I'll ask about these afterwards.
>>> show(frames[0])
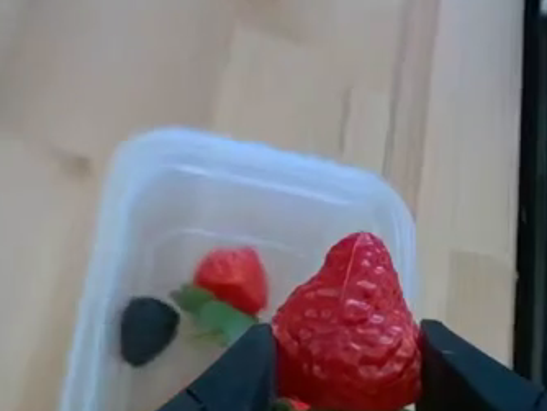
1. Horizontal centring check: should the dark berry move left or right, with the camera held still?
Right
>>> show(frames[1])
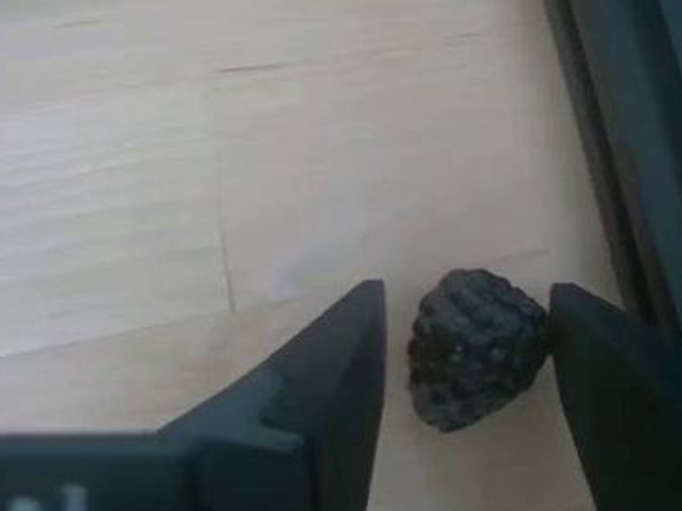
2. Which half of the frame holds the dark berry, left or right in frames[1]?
Right
